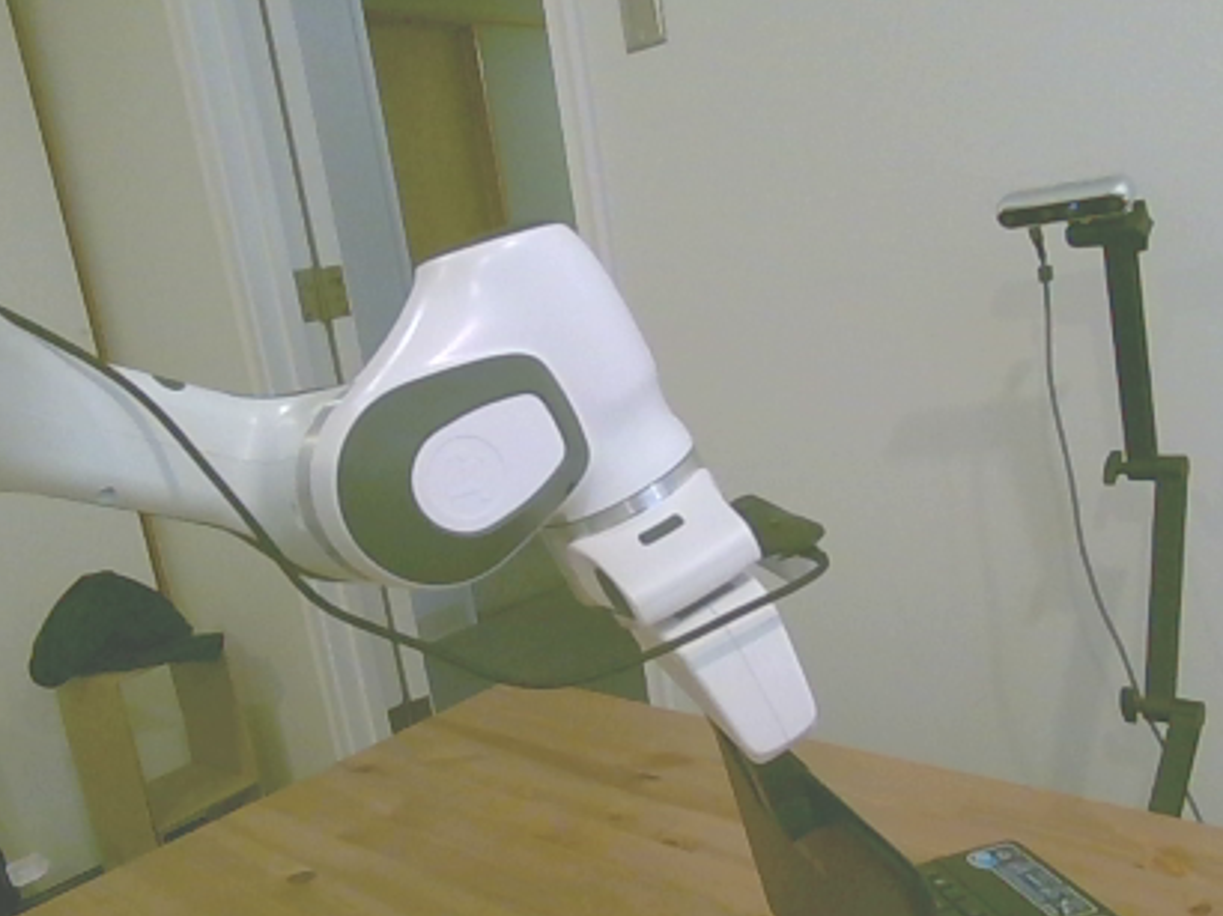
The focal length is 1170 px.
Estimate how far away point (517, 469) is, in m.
0.485
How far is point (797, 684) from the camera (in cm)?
51.9
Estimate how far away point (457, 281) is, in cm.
50.1
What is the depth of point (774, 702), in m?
0.517
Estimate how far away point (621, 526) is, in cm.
54.0
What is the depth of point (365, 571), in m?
0.501
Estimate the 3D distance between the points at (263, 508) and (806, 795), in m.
0.307
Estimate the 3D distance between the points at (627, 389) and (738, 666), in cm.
13.4
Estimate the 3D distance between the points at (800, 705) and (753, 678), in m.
0.026
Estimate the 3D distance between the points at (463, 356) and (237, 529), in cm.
15.3
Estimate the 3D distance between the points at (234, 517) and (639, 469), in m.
0.193
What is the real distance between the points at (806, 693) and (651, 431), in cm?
13.9
